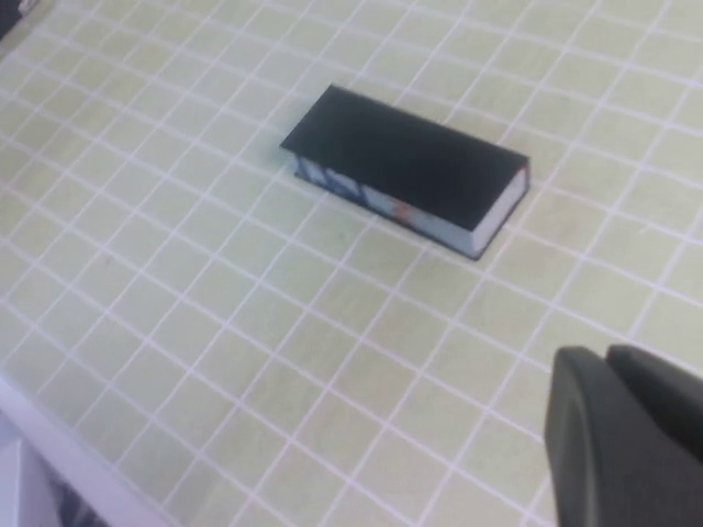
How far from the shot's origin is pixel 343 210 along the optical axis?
0.54 m

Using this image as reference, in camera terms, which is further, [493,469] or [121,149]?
[121,149]

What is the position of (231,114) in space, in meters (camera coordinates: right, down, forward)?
(-0.110, -0.152, 0.623)

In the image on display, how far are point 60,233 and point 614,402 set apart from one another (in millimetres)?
585

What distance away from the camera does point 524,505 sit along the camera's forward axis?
1.289 feet

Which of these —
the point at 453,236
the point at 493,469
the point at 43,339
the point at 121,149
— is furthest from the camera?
the point at 121,149

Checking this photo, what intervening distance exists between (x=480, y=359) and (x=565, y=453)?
365 mm

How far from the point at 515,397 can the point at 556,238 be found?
124mm

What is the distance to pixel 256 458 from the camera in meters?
0.45

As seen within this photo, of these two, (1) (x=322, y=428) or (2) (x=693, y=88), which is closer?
(1) (x=322, y=428)

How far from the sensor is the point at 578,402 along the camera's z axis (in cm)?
9.5

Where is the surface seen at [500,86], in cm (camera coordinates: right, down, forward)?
(12.7, -16.1, 56.4)

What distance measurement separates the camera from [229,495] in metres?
0.44

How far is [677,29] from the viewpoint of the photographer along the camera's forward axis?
547 millimetres

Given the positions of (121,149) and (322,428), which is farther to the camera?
(121,149)

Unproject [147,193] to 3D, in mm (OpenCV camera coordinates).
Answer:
(-180, -75, 596)

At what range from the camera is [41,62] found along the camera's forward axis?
73.6 cm

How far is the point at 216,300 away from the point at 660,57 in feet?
1.32

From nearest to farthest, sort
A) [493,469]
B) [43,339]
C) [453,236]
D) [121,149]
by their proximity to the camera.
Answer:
1. [493,469]
2. [453,236]
3. [43,339]
4. [121,149]

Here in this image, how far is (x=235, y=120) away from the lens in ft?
2.03

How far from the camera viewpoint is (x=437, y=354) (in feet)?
1.49

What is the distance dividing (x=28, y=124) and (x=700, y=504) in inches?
29.01

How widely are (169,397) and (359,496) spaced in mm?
161
